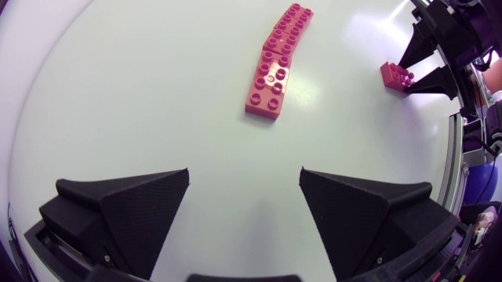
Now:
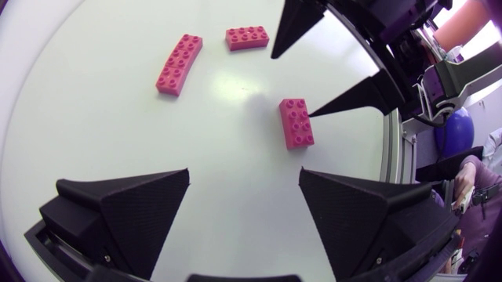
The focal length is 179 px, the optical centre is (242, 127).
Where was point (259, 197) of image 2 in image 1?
hidden
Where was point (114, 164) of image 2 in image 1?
[184, 131]
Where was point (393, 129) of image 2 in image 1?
[455, 157]
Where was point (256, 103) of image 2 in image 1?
[365, 98]
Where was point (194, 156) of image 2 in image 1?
[300, 141]
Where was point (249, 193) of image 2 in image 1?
hidden
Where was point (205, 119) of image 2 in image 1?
[317, 101]
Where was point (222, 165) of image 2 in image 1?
[329, 159]
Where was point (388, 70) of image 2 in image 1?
moved
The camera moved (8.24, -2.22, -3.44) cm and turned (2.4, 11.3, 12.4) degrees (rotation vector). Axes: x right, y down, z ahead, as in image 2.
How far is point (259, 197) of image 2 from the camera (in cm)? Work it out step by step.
Same point in image 1: hidden, so can't triangulate
Depth ≈ 20.1 cm
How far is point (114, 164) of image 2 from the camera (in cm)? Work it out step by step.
Same point in image 1: (184, 131)
Lens distortion: too large to triangulate
Depth ≈ 18.6 cm
